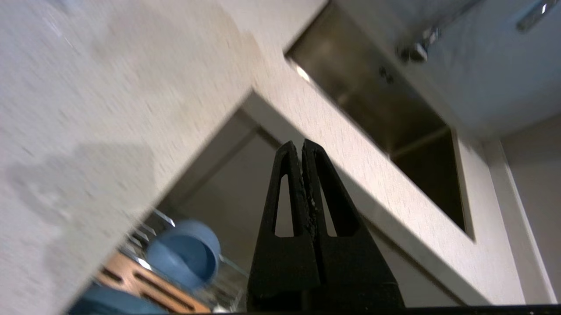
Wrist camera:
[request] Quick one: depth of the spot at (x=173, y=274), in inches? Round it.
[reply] Estimated at 18 in.
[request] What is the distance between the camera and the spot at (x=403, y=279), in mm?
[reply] It's about 525 mm away.
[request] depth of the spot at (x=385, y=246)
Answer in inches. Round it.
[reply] Approximately 19 in.
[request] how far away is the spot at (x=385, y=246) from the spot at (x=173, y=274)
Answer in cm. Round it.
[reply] Roughly 36 cm.
